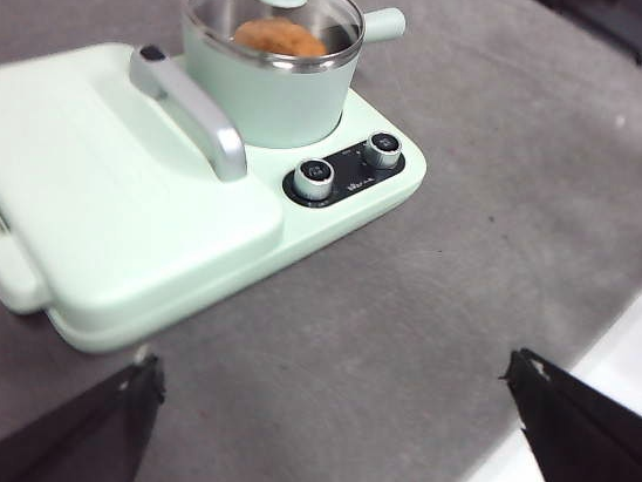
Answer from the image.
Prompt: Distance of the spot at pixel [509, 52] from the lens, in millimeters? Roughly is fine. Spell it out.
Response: Eight hundred ten millimetres.

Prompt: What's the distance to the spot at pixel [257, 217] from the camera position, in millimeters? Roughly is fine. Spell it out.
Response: Three hundred eighty-four millimetres.

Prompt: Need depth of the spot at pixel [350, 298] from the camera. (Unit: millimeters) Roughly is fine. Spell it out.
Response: Four hundred sixty-two millimetres.

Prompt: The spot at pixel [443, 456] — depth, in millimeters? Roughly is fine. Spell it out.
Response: Three hundred eighty-eight millimetres.

